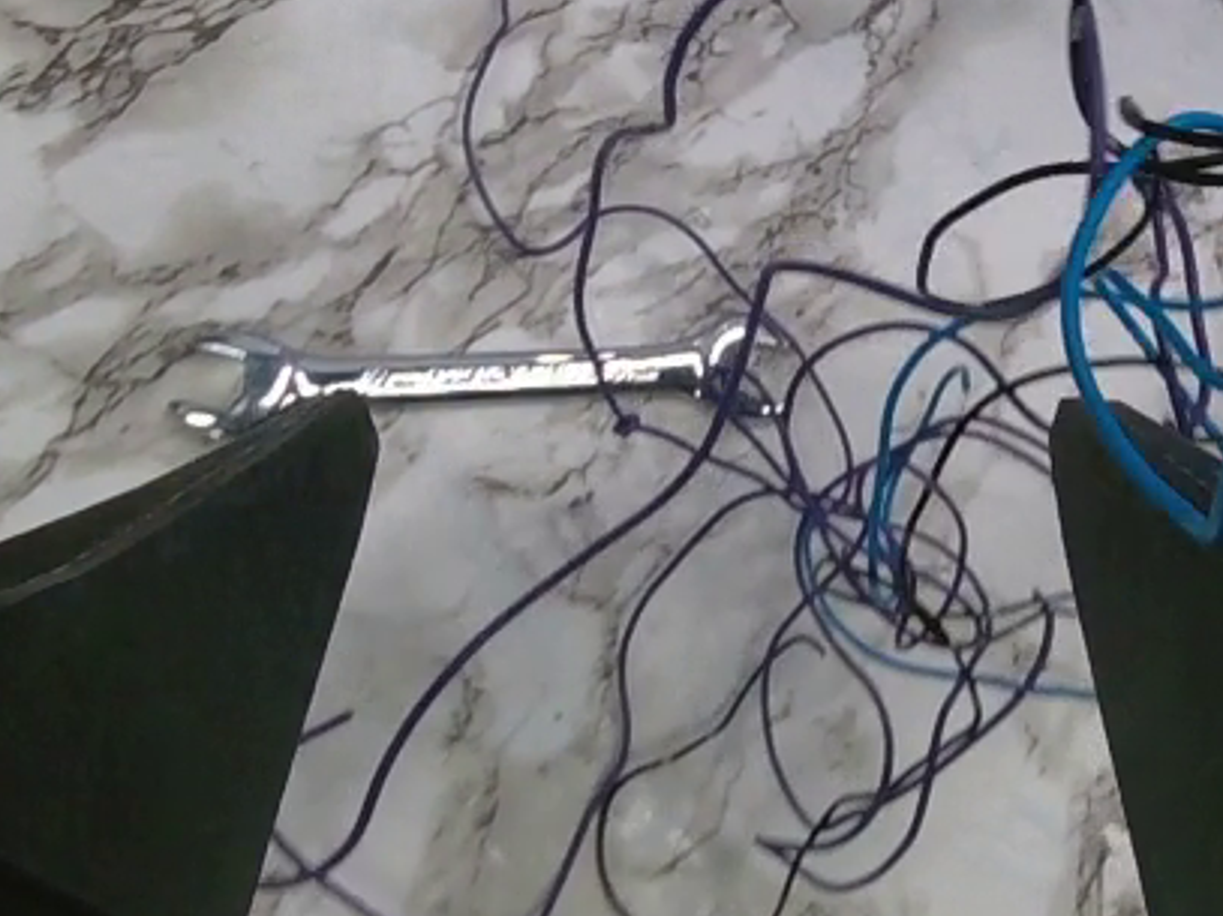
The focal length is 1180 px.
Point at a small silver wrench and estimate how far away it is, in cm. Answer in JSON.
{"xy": [689, 367], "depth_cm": 30.4}
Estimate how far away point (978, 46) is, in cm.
38.3
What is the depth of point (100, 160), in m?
0.26
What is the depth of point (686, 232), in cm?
31.9
